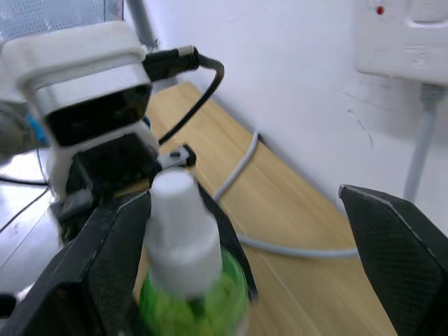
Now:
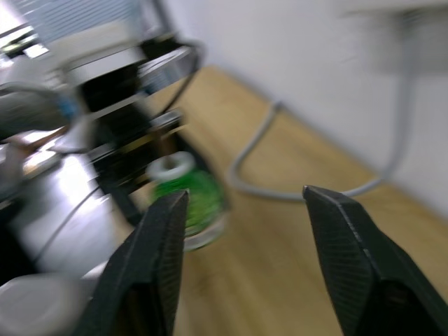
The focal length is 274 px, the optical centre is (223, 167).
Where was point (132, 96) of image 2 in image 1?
moved
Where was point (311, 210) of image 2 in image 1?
on the gripper
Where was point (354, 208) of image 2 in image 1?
on the gripper
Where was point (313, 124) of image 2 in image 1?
[298, 166]
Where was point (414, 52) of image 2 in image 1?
[430, 124]
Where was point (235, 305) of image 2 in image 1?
out of view
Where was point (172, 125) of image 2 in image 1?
moved
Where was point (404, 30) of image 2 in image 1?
[423, 100]
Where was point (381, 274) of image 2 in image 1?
on the gripper
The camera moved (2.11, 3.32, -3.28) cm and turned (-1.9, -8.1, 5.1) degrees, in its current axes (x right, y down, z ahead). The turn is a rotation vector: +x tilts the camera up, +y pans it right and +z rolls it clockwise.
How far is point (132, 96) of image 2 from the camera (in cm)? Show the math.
Match in image 1: it moved, so can't triangulate
Depth by eye: about 17.8 cm
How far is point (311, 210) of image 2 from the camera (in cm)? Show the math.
Match in image 1: it moves with the camera, so can't triangulate
Depth by eye: about 9.5 cm
